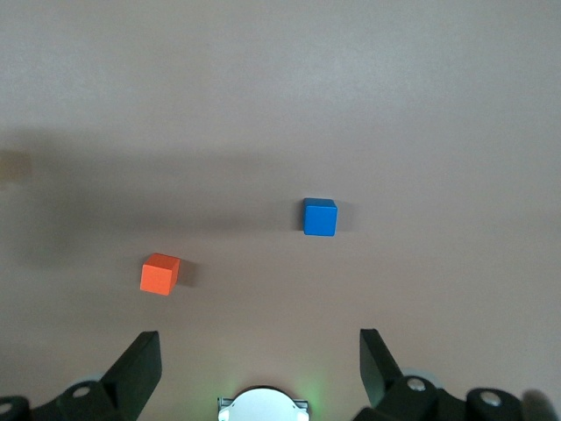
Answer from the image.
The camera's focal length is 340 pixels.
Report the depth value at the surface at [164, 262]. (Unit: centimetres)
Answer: About 58.5 centimetres
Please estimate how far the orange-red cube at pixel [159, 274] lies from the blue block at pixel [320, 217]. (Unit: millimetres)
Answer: About 283 millimetres
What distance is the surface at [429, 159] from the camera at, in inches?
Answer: About 21.8 inches
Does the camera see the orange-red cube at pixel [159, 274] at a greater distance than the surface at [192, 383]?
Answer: No
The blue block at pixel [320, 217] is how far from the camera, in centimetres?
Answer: About 53.3 centimetres
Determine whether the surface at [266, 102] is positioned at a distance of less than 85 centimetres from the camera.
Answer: Yes
